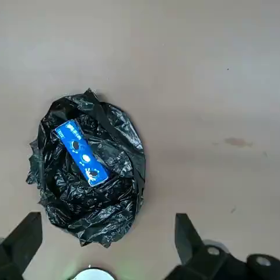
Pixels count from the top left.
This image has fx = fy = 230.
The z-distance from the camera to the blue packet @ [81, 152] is 56 cm.
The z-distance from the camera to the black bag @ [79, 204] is 65 cm.
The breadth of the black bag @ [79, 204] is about 33 cm.
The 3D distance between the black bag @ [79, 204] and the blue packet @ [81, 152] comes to 18 cm.
